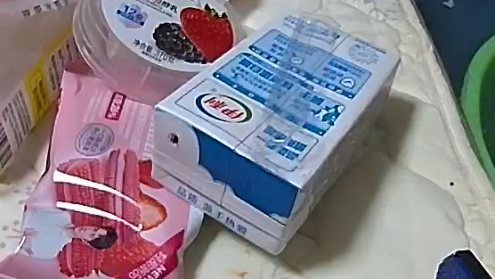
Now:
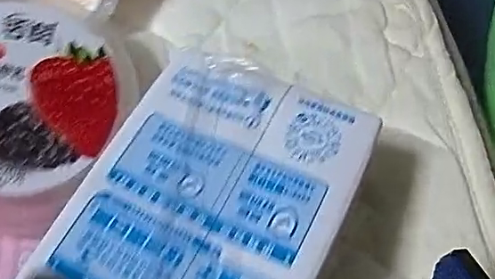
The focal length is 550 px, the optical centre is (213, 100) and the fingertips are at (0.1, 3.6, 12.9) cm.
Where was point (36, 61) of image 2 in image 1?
[184, 6]
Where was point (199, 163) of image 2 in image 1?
[300, 53]
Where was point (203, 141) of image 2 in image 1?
[302, 44]
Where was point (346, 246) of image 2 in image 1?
[368, 147]
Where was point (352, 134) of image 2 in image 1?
[385, 57]
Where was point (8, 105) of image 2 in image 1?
[166, 22]
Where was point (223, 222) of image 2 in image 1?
[314, 77]
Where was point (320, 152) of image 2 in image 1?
[367, 60]
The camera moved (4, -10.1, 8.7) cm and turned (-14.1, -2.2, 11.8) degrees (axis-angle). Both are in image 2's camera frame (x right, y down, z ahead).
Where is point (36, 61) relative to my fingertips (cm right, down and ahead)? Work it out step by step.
Match in image 1: (184, 6)
Lens distortion: small
Without the rotation = (184, 6) rotated by (14.1, 2.2, -11.8) degrees = (169, -135)
Shift in y = -135 − 61 = -196 px
Pixels from centre = -135 − 100 = -235 px
Depth = (focal length × move down − pixels from centre × move ahead) ÷ shift = (550 × (-10.1) − (-235) × 8.7) ÷ (-196) = (-5555 − (-2044.5)) ÷ (-196) = -3510.5 ÷ (-196) = 17.9 cm
Right of the camera ≈ -6.0 cm
Down from the camera ≈ -1.3 cm
Offset = (right, down, depth) − fingertips = (-6.0, -1.3, 17.9) − (0.1, 3.6, 12.9) = (-6.1, -4.9, 5.0) cm
Between the fingers? no
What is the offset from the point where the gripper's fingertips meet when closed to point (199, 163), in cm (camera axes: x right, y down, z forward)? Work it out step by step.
Match in image 1: (300, 53)
Lens distortion: small
Without the rotation = (300, 53) rotated by (14.1, 2.2, -11.8) degrees = (301, -110)
Shift in y = -110 − 163 = -273 px
Pixels from centre = -110 − 100 = -210 px
Depth = (focal length × move down − pixels from centre × move ahead) ÷ shift = (550 × (-10.1) − (-210) × 8.7) ÷ (-273) = (-5555 − (-1827)) ÷ (-273) = -3728 ÷ (-273) = 13.7 cm
Right of the camera = (x − centre x) × depth ÷ focal length = (199 − 213) × 13.7 ÷ 550 = -0.3 cm
Down from the camera = (y − centre y) × depth ÷ focal length = (163 − 100) × 13.7 ÷ 550 = 1.6 cm
Offset = (right, down, depth) − fingertips = (-0.3, 1.6, 13.7) − (0.1, 3.6, 12.9) = (-0.4, -2.0, 0.8) cm
Between the fingers? maybe
